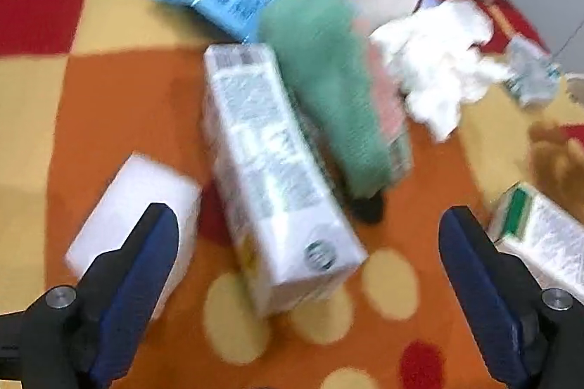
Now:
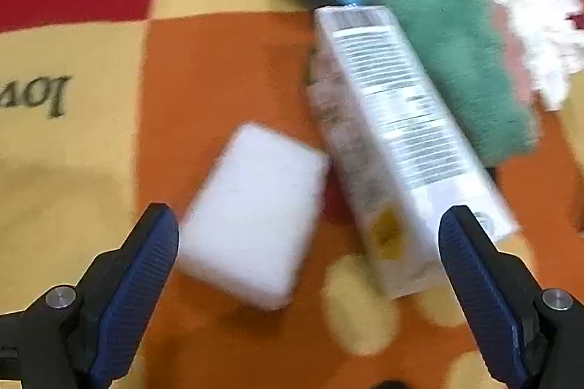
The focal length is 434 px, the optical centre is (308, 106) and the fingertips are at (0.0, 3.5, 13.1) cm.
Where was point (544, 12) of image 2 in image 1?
[445, 42]
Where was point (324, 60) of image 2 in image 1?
[208, 96]
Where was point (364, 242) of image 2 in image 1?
[239, 262]
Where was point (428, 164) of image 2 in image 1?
[284, 196]
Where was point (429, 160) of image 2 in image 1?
[286, 191]
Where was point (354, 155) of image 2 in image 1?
[225, 186]
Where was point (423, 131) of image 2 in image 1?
[281, 165]
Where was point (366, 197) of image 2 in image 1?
[237, 222]
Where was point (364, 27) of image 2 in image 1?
[243, 67]
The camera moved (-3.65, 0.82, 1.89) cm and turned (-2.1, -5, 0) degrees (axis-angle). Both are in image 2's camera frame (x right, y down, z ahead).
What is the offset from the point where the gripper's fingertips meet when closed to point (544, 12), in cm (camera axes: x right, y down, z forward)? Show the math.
Same point in image 1: (445, 42)
Lens distortion: too large to triangulate
Depth ≈ 23.2 cm
Right of the camera ≈ 14.4 cm
Down from the camera ≈ -5.7 cm
Offset = (right, down, depth) - fingertips = (14.4, -5.7, 23.2) - (0.0, 3.5, 13.1) = (14.4, -9.2, 10.1) cm
Is that point where the fingertips would close? no
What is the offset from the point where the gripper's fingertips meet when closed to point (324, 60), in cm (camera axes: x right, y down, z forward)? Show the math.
Same point in image 1: (208, 96)
Lens distortion: small
Without the rotation = (208, 96) rotated by (2.1, 5, 0) degrees = (247, 80)
Shift in x = 247 - 324 = -77 px
Pixels from centre = 247 - 308 = -61 px
Depth = (focal length * move right - pixels from centre * move ahead) / shift = (434 * (-3.65) - (-61) * 1.89) / (-77) = (-1584.1 - (-115.29)) / (-77) = -1468.81 / (-77) = 19.1 cm
Right of the camera = (x - centre x) * depth / focal length = (324 - 308) * 19.1 / 434 = 0.7 cm
Down from the camera = (y - centre y) * depth / focal length = (60 - 106) * 19.1 / 434 = -2.0 cm
Offset = (right, down, depth) - fingertips = (0.7, -2.0, 19.1) - (0.0, 3.5, 13.1) = (0.7, -5.5, 6.0) cm
Is that point where the fingertips would close? no
